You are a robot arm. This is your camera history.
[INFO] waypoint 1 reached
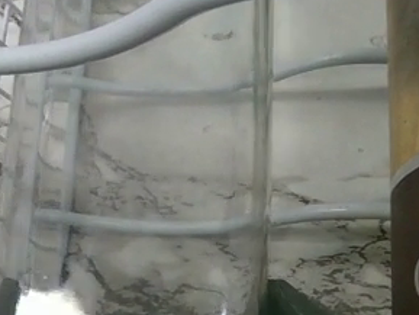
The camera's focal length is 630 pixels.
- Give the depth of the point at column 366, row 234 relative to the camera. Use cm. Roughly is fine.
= 17
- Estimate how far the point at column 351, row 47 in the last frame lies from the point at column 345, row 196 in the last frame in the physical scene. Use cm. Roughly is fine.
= 4
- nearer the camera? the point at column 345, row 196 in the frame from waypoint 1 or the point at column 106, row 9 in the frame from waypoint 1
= point at column 106, row 9 in the frame from waypoint 1
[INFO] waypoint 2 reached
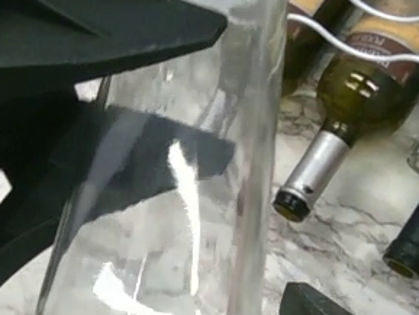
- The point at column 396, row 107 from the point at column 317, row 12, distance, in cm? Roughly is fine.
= 10
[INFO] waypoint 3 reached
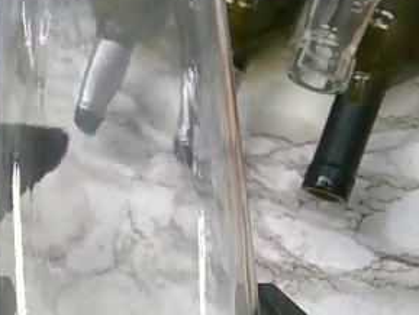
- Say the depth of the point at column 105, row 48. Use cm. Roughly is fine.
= 13
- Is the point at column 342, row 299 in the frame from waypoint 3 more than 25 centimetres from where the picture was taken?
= yep
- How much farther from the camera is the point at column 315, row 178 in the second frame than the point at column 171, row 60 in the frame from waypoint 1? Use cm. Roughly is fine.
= 35
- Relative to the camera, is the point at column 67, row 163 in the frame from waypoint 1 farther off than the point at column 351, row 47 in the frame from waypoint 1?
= nope
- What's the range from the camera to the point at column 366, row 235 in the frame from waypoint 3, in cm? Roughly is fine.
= 41
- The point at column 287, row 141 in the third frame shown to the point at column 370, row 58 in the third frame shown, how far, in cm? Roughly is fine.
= 9
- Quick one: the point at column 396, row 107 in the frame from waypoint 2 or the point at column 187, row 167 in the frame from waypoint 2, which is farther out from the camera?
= point at column 396, row 107 in the frame from waypoint 2
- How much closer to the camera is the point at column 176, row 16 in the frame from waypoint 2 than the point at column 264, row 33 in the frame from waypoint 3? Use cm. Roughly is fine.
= 22
